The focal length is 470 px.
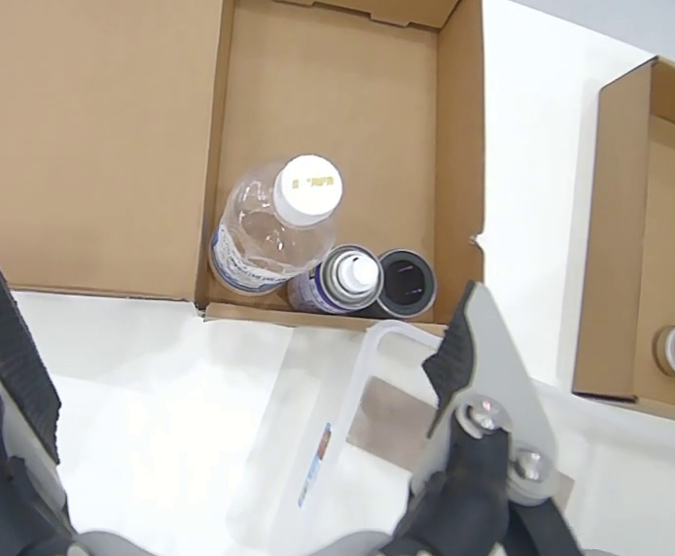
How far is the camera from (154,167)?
313mm

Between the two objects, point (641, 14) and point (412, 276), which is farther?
point (641, 14)

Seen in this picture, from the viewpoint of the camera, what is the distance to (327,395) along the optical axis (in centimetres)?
39.7

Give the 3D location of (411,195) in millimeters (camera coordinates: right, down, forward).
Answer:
(67, -75, 442)

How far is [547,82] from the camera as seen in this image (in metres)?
0.514

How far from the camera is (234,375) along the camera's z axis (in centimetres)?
37.3

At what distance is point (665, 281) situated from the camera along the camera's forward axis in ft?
1.723

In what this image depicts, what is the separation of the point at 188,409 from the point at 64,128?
9.27 inches

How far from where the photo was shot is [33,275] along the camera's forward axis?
0.933 ft

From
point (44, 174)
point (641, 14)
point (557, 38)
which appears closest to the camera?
point (44, 174)

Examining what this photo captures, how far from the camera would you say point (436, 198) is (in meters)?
0.450

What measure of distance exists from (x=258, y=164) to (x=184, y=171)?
9.4 cm

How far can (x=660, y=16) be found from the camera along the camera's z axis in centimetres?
183.2

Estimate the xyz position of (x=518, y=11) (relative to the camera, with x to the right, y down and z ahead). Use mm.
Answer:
(191, -281, 515)

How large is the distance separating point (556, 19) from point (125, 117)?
1.545 feet

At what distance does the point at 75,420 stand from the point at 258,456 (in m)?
0.147

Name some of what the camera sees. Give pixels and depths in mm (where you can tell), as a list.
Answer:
- black cylinder (404, 286): 356 mm
- clear bottle (276, 226)
- spray can (340, 282): 301 mm

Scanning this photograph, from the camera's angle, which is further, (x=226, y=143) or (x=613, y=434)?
(x=613, y=434)
